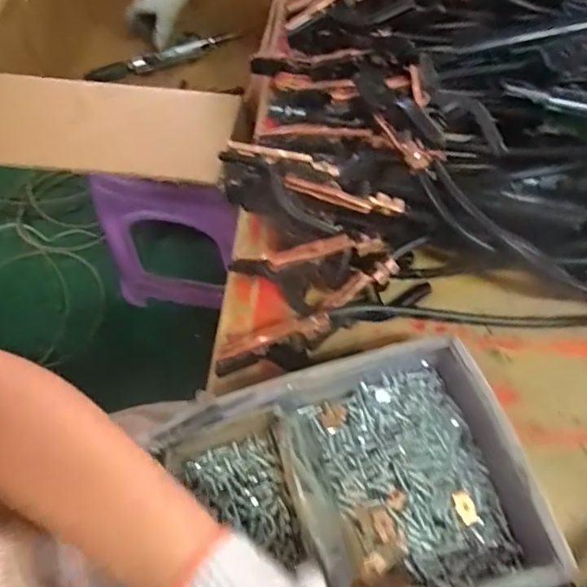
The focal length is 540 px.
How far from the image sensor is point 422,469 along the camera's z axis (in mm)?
411

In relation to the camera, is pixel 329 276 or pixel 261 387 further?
pixel 329 276

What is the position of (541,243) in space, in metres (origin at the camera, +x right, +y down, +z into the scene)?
(0.192, -0.039, 0.423)

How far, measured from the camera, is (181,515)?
10.41 inches

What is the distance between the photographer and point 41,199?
1414 mm

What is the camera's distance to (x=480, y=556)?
15.50 inches

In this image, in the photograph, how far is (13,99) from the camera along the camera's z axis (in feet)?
2.544

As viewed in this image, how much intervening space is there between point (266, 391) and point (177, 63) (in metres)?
0.815

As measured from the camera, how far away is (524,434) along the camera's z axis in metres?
0.440

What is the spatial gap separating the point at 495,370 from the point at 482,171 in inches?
6.53

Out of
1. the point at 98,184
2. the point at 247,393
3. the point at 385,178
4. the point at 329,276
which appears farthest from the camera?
the point at 98,184

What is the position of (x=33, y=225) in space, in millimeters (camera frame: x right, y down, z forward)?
(-687, -180, 1411)

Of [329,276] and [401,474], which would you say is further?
[329,276]

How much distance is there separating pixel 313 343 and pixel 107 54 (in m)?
0.797

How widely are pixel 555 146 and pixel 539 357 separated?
176 millimetres

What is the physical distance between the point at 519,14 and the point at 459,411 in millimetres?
415

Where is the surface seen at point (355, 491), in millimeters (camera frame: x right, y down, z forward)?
(46, 147, 415)

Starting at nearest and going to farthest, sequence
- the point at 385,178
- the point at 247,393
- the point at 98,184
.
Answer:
the point at 247,393 < the point at 385,178 < the point at 98,184

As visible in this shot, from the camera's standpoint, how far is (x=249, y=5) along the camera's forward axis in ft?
3.175

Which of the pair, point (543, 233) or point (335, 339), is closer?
point (543, 233)

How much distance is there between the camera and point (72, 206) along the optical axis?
1400mm

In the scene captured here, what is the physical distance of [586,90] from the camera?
0.459 metres

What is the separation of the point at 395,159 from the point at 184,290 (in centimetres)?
87.1
